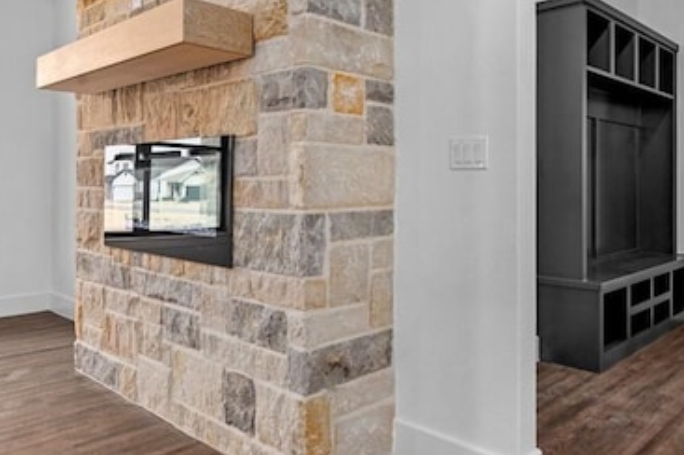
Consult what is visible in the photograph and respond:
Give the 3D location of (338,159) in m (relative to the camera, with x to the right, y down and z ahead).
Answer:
(-0.01, -0.23, 2.05)

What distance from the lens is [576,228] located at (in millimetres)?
3152

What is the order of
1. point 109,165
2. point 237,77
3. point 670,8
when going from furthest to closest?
point 670,8 → point 109,165 → point 237,77

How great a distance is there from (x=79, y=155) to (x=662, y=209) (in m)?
3.88

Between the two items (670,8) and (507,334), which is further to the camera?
(670,8)

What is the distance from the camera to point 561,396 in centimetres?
282

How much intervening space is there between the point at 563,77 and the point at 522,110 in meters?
1.55

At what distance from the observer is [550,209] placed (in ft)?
10.7

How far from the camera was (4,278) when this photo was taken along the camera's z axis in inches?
200

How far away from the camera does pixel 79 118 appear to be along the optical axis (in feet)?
11.3

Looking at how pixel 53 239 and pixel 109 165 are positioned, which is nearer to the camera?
pixel 109 165

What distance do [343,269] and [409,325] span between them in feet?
1.12

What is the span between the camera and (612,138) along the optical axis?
13.1 feet

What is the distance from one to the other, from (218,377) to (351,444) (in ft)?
1.87

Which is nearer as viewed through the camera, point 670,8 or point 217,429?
point 217,429

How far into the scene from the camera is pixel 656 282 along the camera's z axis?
3.74 m

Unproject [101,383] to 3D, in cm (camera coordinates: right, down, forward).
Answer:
(-115, 75, 325)

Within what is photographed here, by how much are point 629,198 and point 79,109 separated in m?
3.63

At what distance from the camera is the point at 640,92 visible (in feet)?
12.6

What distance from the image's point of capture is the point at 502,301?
1.90m

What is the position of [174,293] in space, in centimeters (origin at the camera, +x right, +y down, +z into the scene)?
(-67, 26, 263)

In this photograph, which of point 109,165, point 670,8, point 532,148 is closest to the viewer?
point 532,148

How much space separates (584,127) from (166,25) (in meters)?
2.16
